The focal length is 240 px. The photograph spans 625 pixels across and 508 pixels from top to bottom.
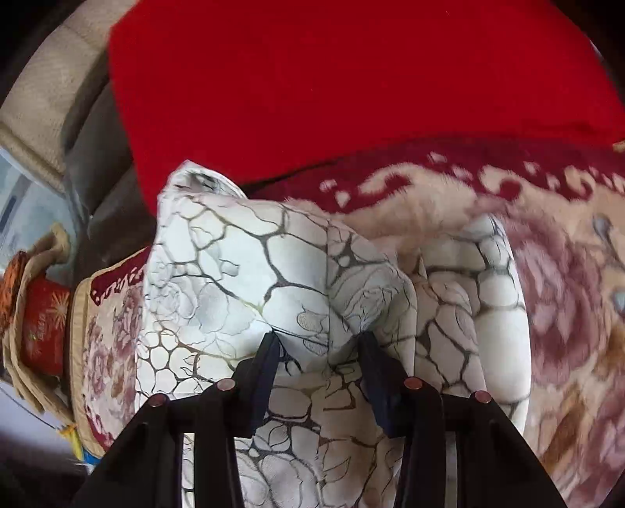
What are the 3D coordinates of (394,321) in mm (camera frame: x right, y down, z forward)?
(35, 21, 101)

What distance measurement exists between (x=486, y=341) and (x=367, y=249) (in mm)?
79

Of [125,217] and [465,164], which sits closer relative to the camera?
[465,164]

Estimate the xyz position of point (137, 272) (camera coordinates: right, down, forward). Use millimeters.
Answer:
(-331, -2, 354)

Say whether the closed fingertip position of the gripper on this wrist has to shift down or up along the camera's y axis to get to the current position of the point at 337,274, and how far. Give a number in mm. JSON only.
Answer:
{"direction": "up", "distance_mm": 36}

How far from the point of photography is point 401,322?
0.10 meters

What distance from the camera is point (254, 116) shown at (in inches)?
9.44

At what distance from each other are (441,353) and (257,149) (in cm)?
28.5

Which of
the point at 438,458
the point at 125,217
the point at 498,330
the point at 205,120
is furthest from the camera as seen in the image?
the point at 125,217

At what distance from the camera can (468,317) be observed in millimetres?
101

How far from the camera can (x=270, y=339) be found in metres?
0.10

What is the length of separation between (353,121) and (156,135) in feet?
0.96

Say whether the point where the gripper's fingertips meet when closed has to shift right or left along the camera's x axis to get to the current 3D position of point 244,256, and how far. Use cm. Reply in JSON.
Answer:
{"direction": "left", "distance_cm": 3.6}

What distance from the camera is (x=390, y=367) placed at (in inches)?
3.34

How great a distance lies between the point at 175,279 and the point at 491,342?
7.23 inches

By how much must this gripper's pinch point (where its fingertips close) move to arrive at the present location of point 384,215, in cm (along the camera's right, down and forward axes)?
(4.8, -7.9, 3.6)

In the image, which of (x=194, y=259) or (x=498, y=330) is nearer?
(x=498, y=330)

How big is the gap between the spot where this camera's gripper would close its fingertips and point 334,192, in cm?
13.3

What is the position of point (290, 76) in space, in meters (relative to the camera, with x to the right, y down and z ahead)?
(-0.030, -0.227, 0.205)

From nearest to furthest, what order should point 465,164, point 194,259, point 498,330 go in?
point 498,330 < point 194,259 < point 465,164

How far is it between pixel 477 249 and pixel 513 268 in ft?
0.09

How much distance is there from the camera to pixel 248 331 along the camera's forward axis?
0.382ft

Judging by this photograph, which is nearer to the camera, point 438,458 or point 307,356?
point 438,458

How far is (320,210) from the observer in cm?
20.3

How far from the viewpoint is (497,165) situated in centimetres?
15.7

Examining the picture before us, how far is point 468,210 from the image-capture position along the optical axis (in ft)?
0.47
